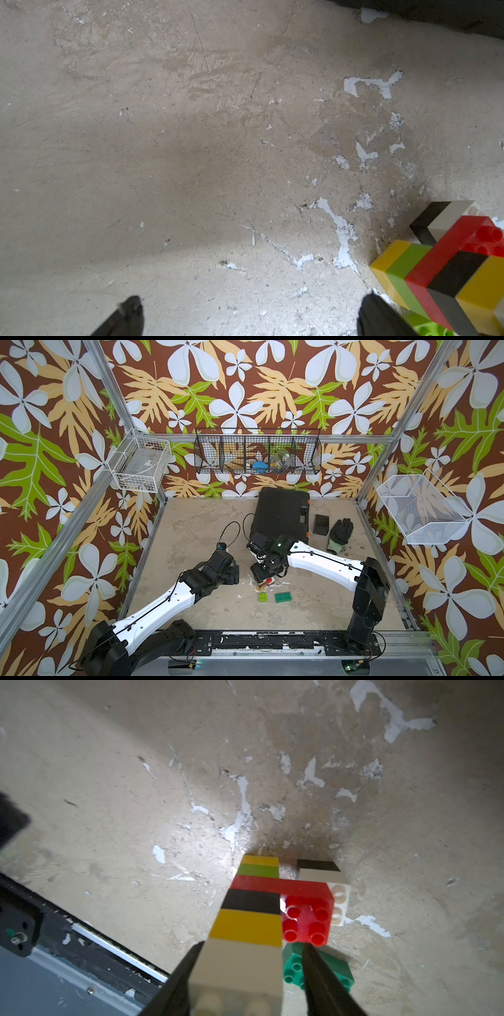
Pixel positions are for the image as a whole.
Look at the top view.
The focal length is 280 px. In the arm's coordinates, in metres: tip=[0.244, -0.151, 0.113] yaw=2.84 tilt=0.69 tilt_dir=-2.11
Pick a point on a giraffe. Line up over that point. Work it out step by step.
Giraffe: at (462, 276)
Where the gripper would land: (230, 263)
Error right in the picture ≈ 0.117 m
Error up in the picture ≈ 0.001 m
Picture right, in the arm's axes = (cos(yaw), sin(yaw)) = (cos(2.84), sin(2.84)) = (-0.955, 0.297)
Picture up, in the arm's axes = (-sin(yaw), cos(yaw)) = (-0.297, -0.955)
Move = error right · picture right + error up · picture up = 0.117 · (-0.955, 0.297) + 0.001 · (-0.297, -0.955) = (-0.112, 0.034) m
New position = tip + move = (0.244, -0.151) + (-0.112, 0.034) = (0.132, -0.117) m
Distance to move = √((-0.112)² + 0.034²) = 0.117 m
Lined up before the move (within 0.02 m)? 0.117 ≥ 0.02, so no
